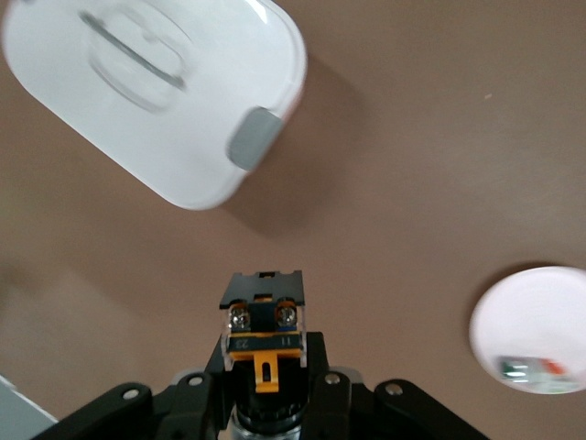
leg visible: No
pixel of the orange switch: (264, 335)
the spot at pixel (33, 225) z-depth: 649 mm
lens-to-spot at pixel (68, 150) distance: 603 mm
